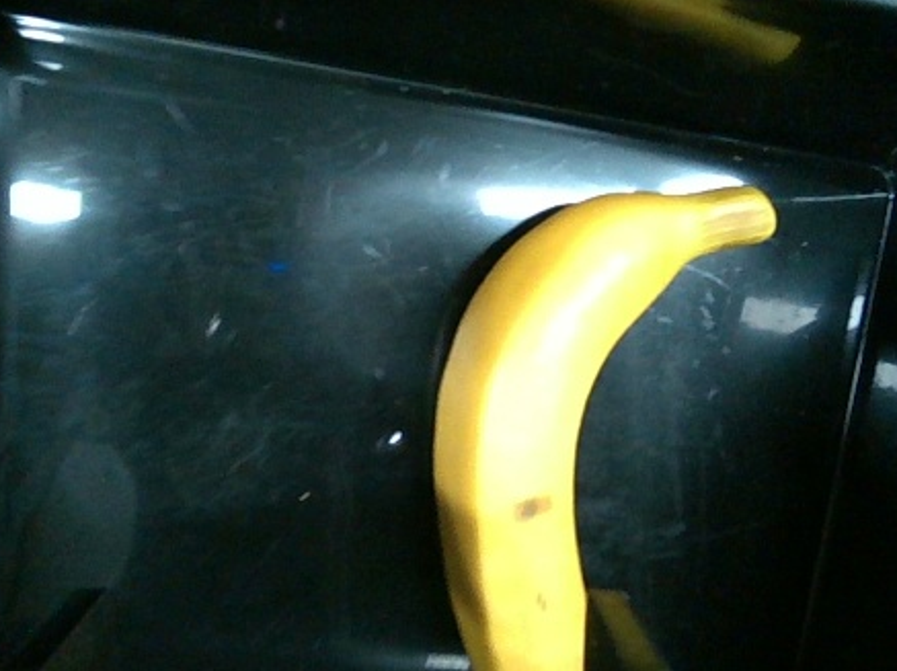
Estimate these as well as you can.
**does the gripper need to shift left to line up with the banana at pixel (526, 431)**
no

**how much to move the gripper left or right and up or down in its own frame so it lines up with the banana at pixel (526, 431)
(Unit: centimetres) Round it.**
The gripper should go 4 centimetres right and 3 centimetres up.

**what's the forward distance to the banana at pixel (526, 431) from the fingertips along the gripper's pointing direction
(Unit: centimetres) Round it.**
I'd say 4 centimetres.

